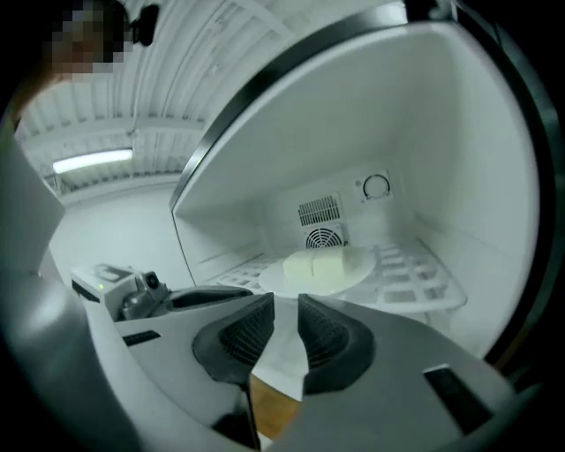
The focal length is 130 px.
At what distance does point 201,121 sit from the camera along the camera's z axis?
5.997 ft

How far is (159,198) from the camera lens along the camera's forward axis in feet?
9.041

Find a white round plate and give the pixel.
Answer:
(362, 265)

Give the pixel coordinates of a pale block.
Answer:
(316, 263)

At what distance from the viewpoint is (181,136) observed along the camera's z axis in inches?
76.16

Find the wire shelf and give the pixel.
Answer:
(419, 275)

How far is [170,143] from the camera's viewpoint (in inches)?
77.21

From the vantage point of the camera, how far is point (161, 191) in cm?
278.6

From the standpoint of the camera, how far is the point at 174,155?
2.342m
